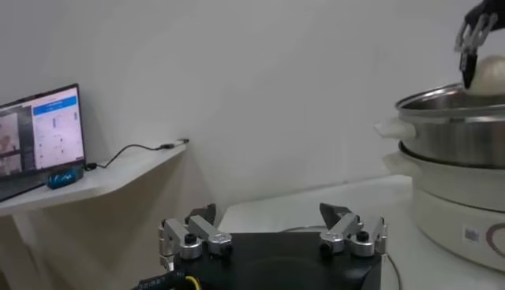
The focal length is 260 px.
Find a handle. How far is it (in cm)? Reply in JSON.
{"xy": [395, 129], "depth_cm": 39.0}
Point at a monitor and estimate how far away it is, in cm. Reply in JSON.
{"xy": [41, 124], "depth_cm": 77.6}
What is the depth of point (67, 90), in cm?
76.5
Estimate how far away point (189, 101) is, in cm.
72.9
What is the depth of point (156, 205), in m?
0.820
